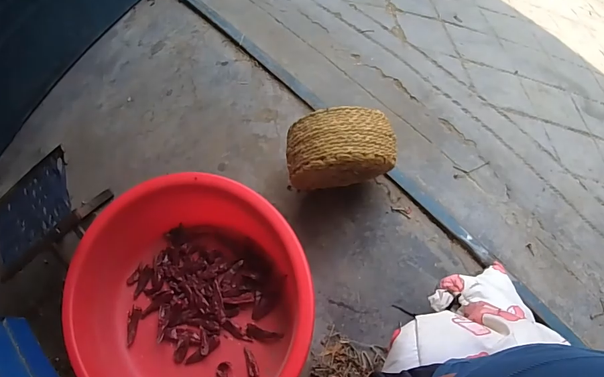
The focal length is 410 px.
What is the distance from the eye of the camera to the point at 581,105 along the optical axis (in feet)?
4.306

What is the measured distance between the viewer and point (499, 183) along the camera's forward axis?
3.663 feet

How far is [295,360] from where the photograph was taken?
0.816 metres

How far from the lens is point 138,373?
0.972 meters

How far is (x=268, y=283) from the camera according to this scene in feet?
3.464

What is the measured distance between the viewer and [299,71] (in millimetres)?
1373

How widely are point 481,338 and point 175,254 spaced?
0.848 m

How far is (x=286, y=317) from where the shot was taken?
100.8 centimetres

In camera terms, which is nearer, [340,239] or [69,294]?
[69,294]

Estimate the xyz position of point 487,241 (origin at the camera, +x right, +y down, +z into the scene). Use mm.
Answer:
(504, 144, 1038)

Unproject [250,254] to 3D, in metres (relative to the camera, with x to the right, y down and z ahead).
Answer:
(-0.139, 0.174, 1.093)

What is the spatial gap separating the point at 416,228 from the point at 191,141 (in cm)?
79.0

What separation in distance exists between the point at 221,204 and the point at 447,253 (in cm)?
61.1

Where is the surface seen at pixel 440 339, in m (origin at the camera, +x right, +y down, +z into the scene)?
(0.210, 0.234, 0.581)

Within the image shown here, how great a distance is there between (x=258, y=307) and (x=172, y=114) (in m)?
0.783

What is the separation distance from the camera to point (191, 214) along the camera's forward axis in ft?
3.614

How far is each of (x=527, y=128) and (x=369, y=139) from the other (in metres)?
0.668

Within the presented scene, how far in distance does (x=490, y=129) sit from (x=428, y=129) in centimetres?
21.1

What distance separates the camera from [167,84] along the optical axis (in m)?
1.507
